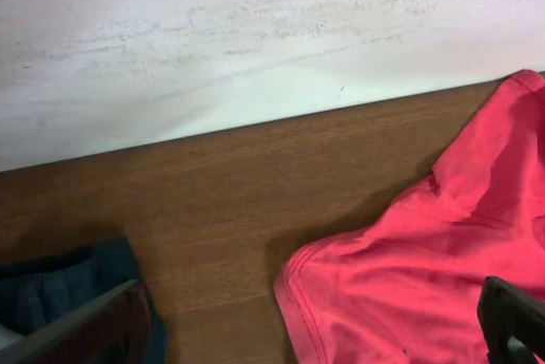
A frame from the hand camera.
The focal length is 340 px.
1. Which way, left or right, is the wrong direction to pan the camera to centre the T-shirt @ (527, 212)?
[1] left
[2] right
[1] left
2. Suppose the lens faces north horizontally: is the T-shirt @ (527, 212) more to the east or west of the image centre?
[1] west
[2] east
[2] east
